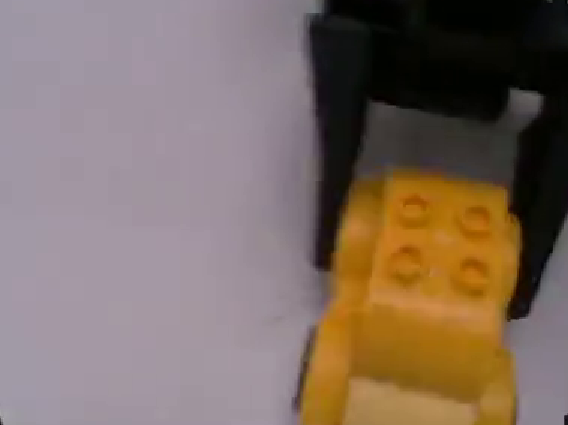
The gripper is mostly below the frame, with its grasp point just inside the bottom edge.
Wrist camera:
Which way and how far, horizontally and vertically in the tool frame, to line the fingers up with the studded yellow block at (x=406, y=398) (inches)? right by 1.3 inches / down by 2.0 inches
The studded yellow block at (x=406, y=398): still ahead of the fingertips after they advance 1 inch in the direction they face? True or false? true
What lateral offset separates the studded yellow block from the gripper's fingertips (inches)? right by 1.3 inches
